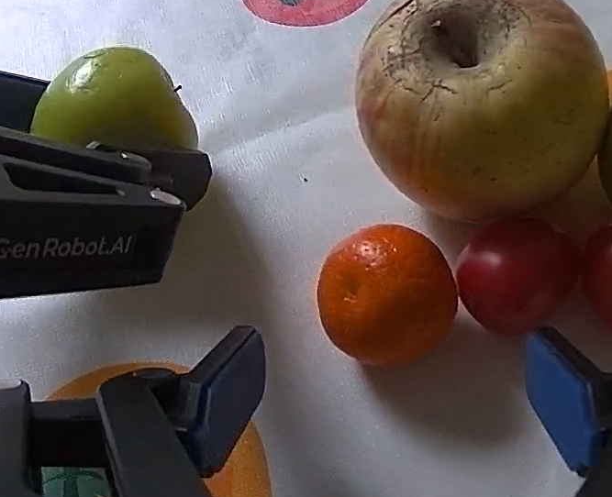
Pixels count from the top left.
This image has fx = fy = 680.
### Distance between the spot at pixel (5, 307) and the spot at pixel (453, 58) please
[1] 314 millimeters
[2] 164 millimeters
[2]

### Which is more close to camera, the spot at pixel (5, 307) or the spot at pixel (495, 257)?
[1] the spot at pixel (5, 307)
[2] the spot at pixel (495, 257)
[2]

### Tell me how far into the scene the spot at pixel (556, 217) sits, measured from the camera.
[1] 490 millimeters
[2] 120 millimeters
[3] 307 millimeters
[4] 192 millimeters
[4]

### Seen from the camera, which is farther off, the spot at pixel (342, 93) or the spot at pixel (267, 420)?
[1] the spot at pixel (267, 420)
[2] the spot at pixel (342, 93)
[2]

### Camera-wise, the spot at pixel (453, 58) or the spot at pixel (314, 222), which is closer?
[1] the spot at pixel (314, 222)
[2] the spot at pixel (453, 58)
[2]

